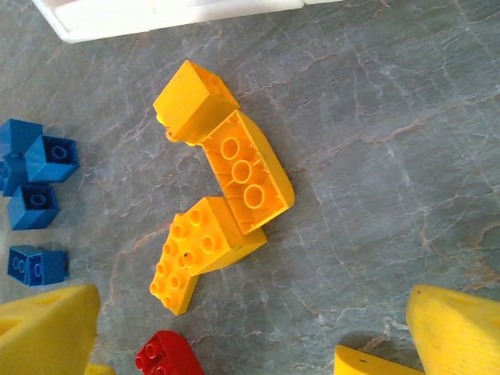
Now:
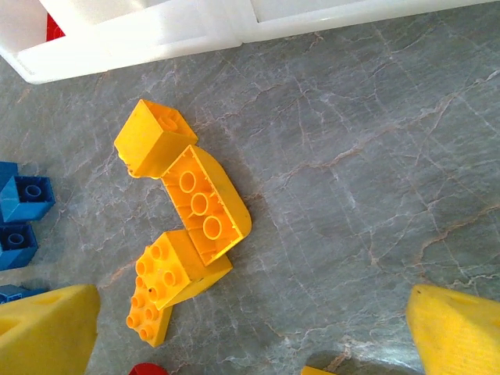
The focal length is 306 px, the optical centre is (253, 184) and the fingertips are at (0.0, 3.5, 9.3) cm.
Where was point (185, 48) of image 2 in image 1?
[235, 8]
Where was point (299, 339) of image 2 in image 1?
[334, 317]
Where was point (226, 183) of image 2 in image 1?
[270, 153]
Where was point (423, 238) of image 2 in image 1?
[484, 222]
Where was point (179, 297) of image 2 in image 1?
[214, 264]
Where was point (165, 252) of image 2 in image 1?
[205, 216]
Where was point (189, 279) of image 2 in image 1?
[229, 246]
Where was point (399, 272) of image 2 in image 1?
[453, 255]
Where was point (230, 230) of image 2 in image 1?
[274, 200]
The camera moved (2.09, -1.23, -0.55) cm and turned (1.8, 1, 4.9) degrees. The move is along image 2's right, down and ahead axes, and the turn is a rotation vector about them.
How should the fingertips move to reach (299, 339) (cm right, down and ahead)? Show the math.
Match in image 1: (334, 317)
Lens distortion: small
Corrected for the turn = (334, 317) rotated by (-1.8, -1, -4.9) degrees = (341, 321)
Shift in x = 341 − 299 = 42 px
Pixels from centre = 341 − 253 = 88 px
Depth = (focal length × move right − pixels from centre × move ahead) / shift = (306 × 2.09 − 88 × (-0.55)) / 42 = (639.54 − (-48.4)) / 42 = 687.94 / 42 = 16.4 cm
Right of the camera = (x − centre x) × depth / focal length = (299 − 253) × 16.4 / 306 = 2.5 cm
Down from the camera = (y − centre y) × depth / focal length = (339 − 184) × 16.4 / 306 = 8.3 cm
From the fingertips = (right, down, depth) − fingertips = (2.5, 8.3, 16.4) − (0.0, 3.5, 9.3) = (2.5, 4.8, 7.1) cm
Between the fingers? no
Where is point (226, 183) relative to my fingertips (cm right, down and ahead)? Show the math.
Match in image 1: (270, 153)
Lens distortion: small
Corrected for the turn = (270, 153) rotated by (-1.8, -1, -4.9) degrees = (262, 162)
Shift in x = 262 − 226 = 36 px
Pixels from centre = 262 − 253 = 9 px
Depth = (focal length × move right − pixels from centre × move ahead) / shift = (306 × 2.09 − 9 × (-0.55)) / 36 = (639.54 − (-4.95)) / 36 = 644.49 / 36 = 17.9 cm
Right of the camera = (x − centre x) × depth / focal length = (226 − 253) × 17.9 / 306 = -1.6 cm
Down from the camera = (y − centre y) × depth / focal length = (183 − 184) × 17.9 / 306 = -0.1 cm
From the fingertips = (right, down, depth) − fingertips = (-1.6, -0.1, 17.9) − (0.0, 3.5, 9.3) = (-1.6, -3.6, 8.6) cm
Between the fingers? no
